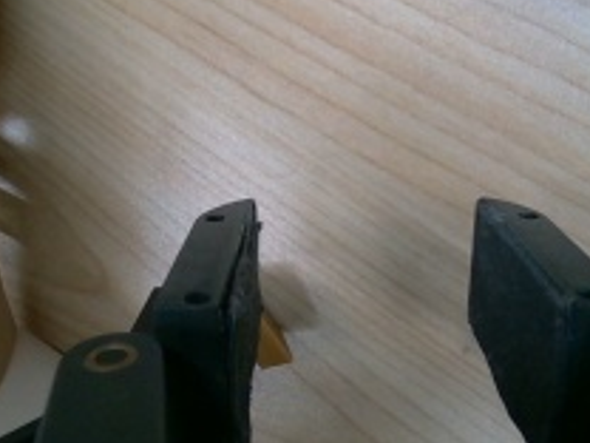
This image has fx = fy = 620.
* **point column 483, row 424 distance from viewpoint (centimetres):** 13.6
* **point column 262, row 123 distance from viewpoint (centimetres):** 13.3
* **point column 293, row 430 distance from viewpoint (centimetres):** 14.3
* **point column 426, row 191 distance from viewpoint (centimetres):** 13.0
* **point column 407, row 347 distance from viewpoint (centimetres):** 13.6
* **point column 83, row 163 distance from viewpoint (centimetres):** 14.0
